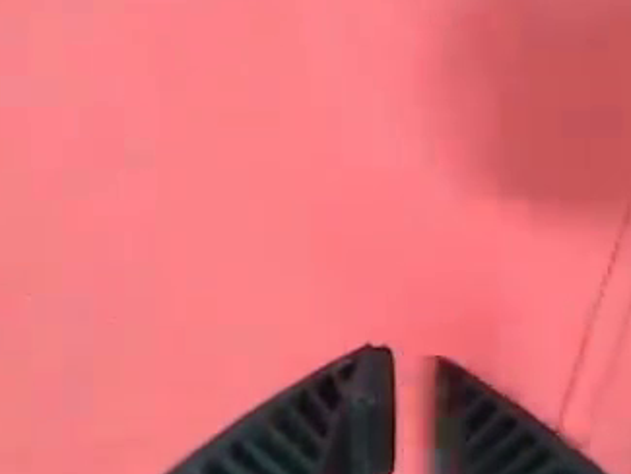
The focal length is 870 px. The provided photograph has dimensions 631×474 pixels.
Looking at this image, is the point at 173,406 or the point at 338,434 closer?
the point at 338,434

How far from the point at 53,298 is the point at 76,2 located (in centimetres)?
5.7

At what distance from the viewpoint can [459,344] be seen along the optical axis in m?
0.18

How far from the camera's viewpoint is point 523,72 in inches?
6.45

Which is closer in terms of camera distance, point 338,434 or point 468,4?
point 338,434

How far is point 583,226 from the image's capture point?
169mm

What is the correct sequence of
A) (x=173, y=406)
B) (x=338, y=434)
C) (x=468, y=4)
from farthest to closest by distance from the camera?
(x=173, y=406), (x=468, y=4), (x=338, y=434)

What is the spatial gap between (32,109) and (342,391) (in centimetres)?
9.5

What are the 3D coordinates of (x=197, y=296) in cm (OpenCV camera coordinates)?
(-2.3, 1.2, 17.9)

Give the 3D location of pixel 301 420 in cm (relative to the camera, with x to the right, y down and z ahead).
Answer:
(-0.2, 2.4, 11.6)

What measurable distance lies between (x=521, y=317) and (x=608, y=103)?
0.153 ft

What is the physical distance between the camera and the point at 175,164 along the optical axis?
18.0 centimetres

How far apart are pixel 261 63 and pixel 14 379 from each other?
8.0 cm

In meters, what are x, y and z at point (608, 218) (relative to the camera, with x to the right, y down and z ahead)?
(0.058, -0.004, 0.168)

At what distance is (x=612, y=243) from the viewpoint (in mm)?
169

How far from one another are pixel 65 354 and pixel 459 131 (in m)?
0.09

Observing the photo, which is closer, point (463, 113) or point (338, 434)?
point (338, 434)

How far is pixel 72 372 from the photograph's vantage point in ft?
0.61

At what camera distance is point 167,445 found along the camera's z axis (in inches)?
7.26

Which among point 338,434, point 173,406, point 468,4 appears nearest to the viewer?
point 338,434

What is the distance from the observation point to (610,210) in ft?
0.55

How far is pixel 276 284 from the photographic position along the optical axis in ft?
0.58
